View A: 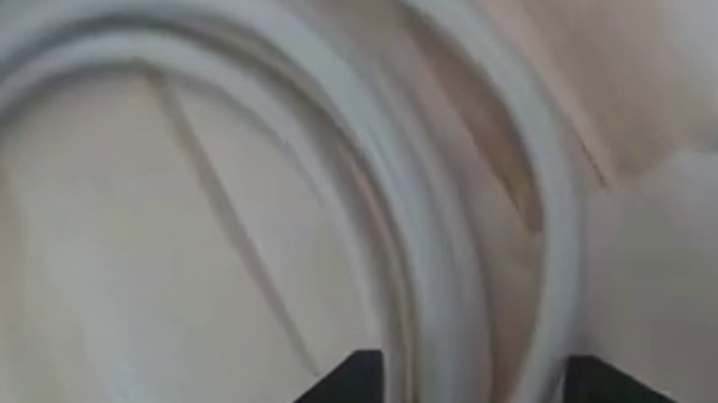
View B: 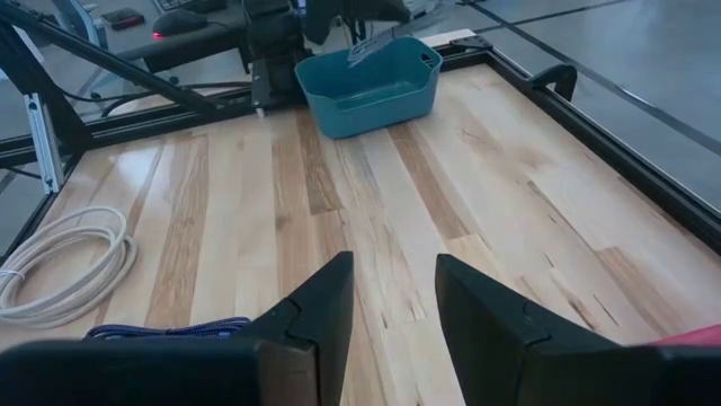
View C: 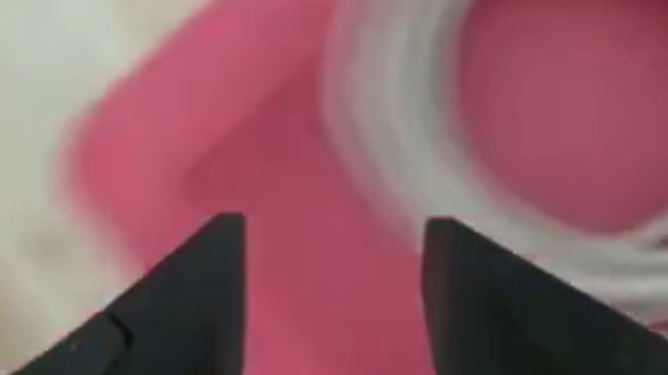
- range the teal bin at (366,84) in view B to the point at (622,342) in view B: 501 millimetres
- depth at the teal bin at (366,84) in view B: 621 millimetres
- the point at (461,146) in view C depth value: 255 millimetres
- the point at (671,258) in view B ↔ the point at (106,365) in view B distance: 425 millimetres
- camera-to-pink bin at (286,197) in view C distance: 268 millimetres
